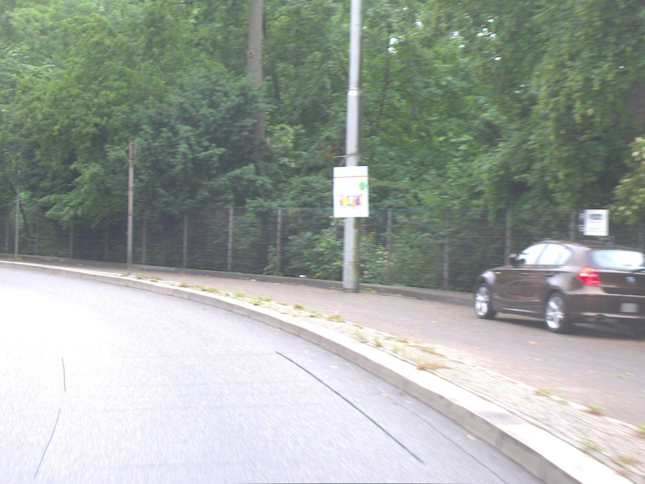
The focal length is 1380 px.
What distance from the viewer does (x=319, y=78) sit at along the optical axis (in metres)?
46.5

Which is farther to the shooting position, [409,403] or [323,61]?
[323,61]

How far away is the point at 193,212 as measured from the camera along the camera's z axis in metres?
42.6

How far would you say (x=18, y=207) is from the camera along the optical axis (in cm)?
5307

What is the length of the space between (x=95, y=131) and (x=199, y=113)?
4.26 meters

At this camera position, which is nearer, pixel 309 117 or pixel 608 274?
pixel 608 274

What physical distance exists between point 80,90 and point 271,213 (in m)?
9.35

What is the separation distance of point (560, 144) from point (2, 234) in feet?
108

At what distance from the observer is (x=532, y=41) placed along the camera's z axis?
29883mm

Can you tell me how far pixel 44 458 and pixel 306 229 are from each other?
31.3 metres

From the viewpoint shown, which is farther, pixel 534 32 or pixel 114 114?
pixel 114 114

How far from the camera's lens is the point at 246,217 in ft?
139

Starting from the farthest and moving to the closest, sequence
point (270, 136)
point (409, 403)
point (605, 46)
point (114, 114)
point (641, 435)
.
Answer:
1. point (114, 114)
2. point (270, 136)
3. point (605, 46)
4. point (409, 403)
5. point (641, 435)

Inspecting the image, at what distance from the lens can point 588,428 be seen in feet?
29.8

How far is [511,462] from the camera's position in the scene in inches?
340

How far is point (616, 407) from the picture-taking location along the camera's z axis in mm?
11611

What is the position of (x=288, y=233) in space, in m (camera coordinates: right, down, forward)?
(-0.97, -0.25, 39.69)

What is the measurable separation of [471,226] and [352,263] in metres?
3.87

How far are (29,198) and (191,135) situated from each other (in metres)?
14.6

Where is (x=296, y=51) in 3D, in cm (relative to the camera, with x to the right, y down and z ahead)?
(-107, -764, 5559)

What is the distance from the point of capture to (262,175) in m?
41.1

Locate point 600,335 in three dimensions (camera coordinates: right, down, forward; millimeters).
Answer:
(4175, 1403, 20731)

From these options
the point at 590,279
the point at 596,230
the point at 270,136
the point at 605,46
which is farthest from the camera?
the point at 270,136
